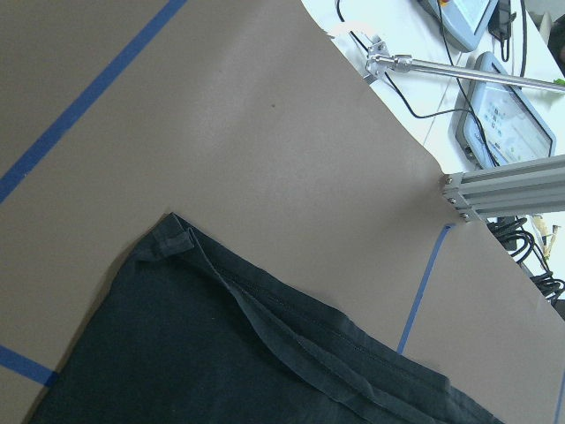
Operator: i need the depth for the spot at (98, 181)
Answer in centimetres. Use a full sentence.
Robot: In this image, the depth of the spot at (98, 181) is roughly 29.9 centimetres.
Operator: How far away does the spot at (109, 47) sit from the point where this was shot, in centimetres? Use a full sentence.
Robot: The camera is separated from the spot at (109, 47) by 31.3 centimetres.
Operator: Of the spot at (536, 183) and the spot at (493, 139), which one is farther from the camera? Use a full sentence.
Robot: Checking the spot at (493, 139) against the spot at (536, 183), the farther from the camera turns out to be the spot at (493, 139).
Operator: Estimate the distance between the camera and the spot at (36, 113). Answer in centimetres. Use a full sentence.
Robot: The depth of the spot at (36, 113) is 28.1 centimetres.
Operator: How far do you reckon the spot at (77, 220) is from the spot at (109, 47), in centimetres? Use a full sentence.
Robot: distance from the spot at (77, 220) to the spot at (109, 47) is roughly 13.5 centimetres
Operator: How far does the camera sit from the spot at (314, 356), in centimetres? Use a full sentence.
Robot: Along the camera's viewing axis, the spot at (314, 356) is 39.0 centimetres out.
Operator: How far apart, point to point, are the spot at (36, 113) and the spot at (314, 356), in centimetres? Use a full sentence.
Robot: The straight-line distance between the spot at (36, 113) and the spot at (314, 356) is 30.5 centimetres.
